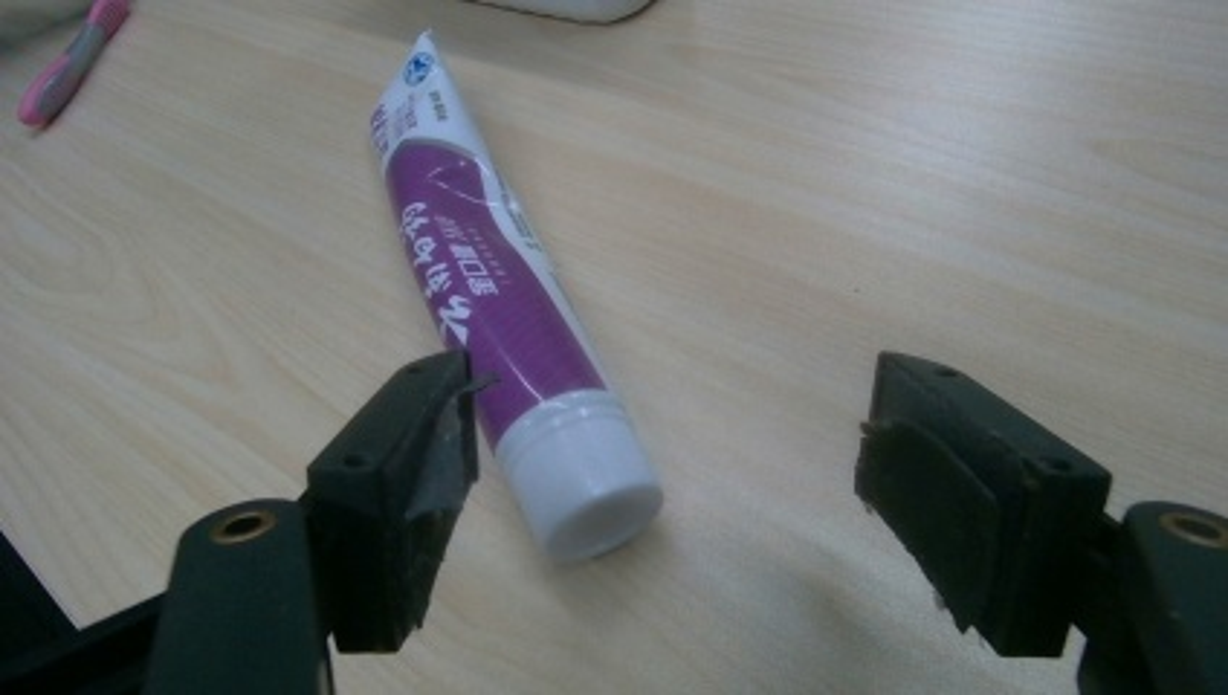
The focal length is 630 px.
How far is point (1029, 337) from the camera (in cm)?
15.1
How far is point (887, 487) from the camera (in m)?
0.09
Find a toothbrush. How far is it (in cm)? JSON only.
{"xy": [53, 88], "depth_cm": 30.0}
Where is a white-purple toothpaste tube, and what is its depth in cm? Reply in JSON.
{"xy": [551, 415], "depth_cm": 12.3}
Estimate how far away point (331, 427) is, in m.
0.17
